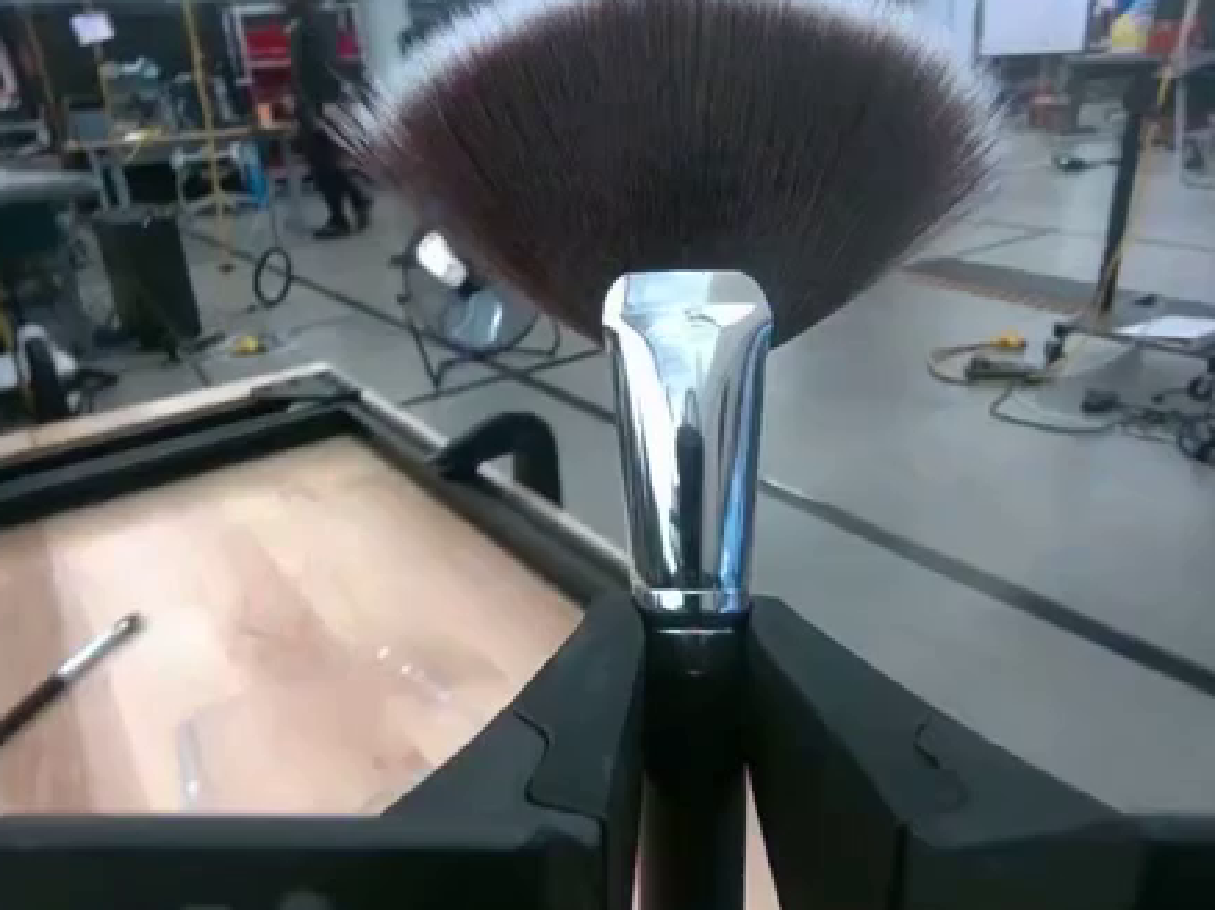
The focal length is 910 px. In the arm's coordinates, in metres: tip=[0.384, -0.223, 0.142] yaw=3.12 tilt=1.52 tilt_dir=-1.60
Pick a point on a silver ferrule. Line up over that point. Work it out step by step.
Silver ferrule: pixel (686, 317)
Where the gripper would land: (691, 626)
Offset right in the picture ≈ -0.002 m
Offset up in the picture ≈ 0.001 m
Picture right, in the arm's axes = (cos(yaw), sin(yaw)) = (cos(3.12), sin(3.12)) = (-1.000, 0.022)
Picture up, in the arm's axes = (-sin(yaw), cos(yaw)) = (-0.022, -1.000)
Move = offset right × picture right + offset up × picture up = -0.002 × (-1.000, 0.022) + 0.001 × (-0.022, -1.000) = (0.002, -0.001) m
Goal = tip + move = (0.384, -0.223) + (0.002, -0.001) = (0.386, -0.224) m
Length of the move = √(0.002² + (-0.001)²) = 0.002 m
Lined up before moving (within 0.02 m)? 0.002 < 0.02, so yes
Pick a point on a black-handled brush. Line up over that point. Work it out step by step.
Black-handled brush: pixel (678, 140)
Where the gripper would land: (691, 626)
Offset right in the picture ≈ -0.002 m
Offset up in the picture ≈ 0.007 m
Picture right, in the arm's axes = (cos(yaw), sin(yaw)) = (cos(3.12), sin(3.12)) = (-1.000, 0.022)
Picture up, in the arm's axes = (-sin(yaw), cos(yaw)) = (-0.022, -1.000)
Move = offset right × picture right + offset up × picture up = -0.002 × (-1.000, 0.022) + 0.007 × (-0.022, -1.000) = (0.002, -0.007) m
Goal = tip + move = (0.384, -0.223) + (0.002, -0.007) = (0.386, -0.230) m
Length of the move = √(0.002² + (-0.007)²) = 0.007 m
Lined up before moving (within 0.02 m)? 0.007 < 0.02, so yes
